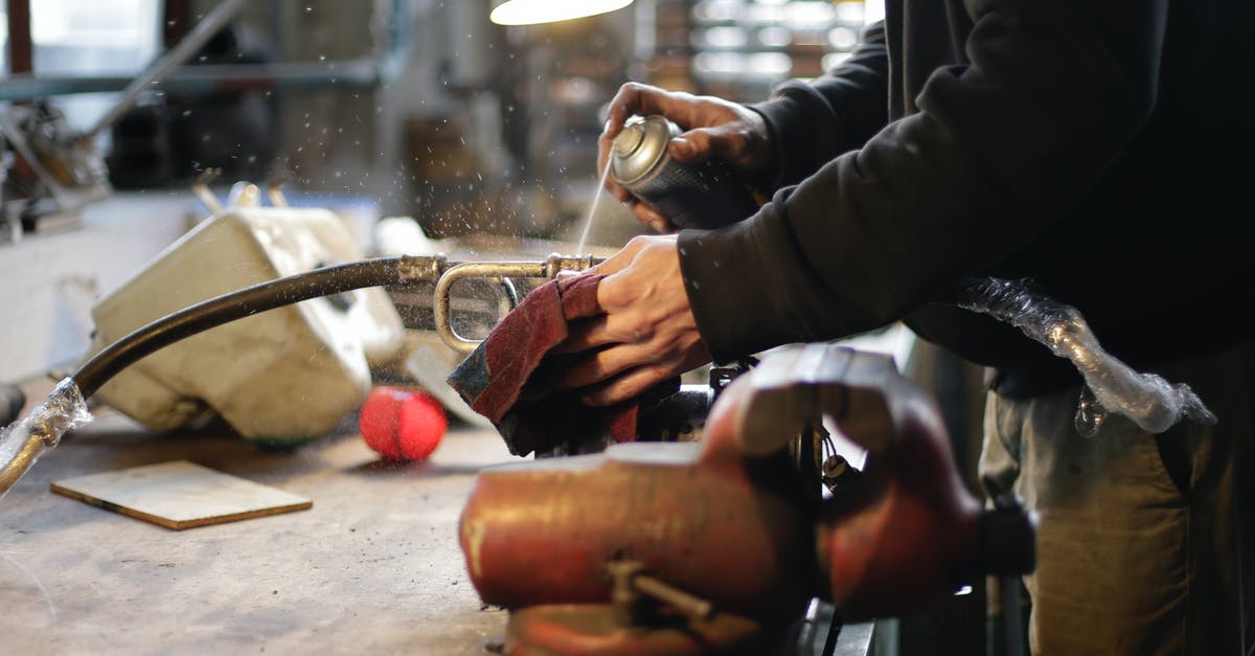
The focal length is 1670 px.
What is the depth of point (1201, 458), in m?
1.497
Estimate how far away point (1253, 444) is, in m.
1.534
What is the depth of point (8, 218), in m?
2.220
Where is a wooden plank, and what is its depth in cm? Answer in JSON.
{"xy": [180, 495], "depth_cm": 169.4}
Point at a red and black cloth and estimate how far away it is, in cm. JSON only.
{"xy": [533, 375], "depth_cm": 137.1}
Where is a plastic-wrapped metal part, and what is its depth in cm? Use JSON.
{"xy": [1087, 358], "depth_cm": 137.3}
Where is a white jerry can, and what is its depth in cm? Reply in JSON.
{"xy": [261, 347], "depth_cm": 186.9}
